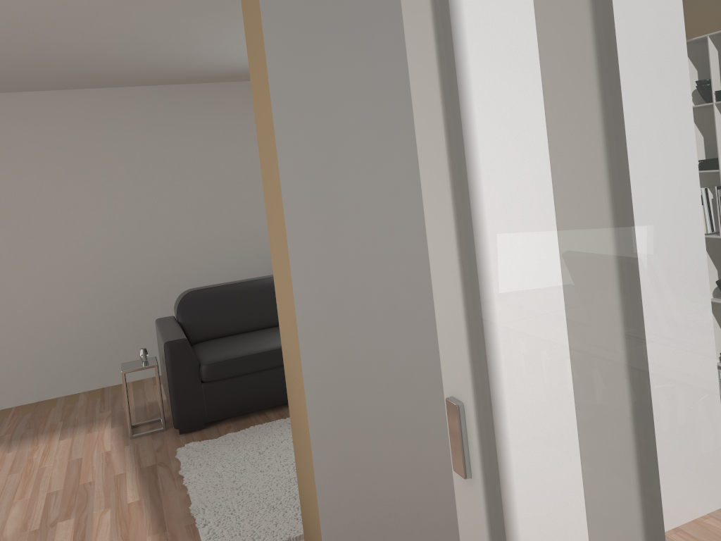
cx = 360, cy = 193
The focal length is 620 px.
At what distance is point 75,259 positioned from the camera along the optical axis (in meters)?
5.39

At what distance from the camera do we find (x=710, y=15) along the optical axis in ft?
2.22

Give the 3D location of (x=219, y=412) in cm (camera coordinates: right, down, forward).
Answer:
(-96, 149, 423)

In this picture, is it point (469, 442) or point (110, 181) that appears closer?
point (469, 442)

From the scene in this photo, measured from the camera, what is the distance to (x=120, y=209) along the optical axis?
218 inches

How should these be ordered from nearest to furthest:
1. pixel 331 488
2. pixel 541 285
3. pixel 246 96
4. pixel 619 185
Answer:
pixel 619 185 → pixel 541 285 → pixel 331 488 → pixel 246 96

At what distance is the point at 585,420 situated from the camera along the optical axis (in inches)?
37.2

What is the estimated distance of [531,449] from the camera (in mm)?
1087

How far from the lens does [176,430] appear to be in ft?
14.0

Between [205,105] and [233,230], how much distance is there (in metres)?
1.21

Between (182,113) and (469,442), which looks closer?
(469,442)

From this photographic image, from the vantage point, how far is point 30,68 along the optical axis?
4.43 metres

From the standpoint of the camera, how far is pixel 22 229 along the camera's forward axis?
5.24 meters

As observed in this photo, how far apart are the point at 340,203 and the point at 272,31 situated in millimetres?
595

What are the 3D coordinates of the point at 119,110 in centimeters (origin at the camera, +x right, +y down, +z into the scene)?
(-215, -75, 554)

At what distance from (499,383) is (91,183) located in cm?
504

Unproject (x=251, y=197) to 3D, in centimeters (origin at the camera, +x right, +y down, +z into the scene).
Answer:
(-105, 4, 597)

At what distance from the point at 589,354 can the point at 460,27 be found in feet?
2.00

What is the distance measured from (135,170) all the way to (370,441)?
419cm

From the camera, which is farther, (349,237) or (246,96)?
(246,96)

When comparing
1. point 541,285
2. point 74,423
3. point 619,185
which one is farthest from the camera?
point 74,423

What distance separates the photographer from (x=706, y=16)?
26.8 inches

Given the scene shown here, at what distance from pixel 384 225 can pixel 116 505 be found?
241 centimetres
